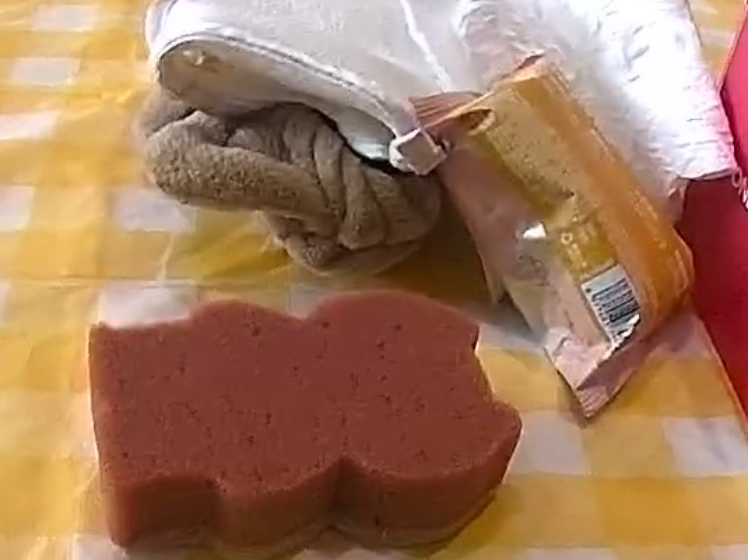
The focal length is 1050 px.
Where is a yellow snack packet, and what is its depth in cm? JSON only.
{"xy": [572, 211], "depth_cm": 34.0}
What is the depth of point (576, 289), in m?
0.348
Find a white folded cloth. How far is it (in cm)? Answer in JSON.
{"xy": [305, 3], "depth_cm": 37.9}
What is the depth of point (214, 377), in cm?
29.0
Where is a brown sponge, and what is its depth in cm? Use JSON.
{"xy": [287, 416], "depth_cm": 28.5}
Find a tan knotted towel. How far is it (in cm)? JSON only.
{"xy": [277, 173], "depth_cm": 33.0}
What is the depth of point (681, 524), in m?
0.325
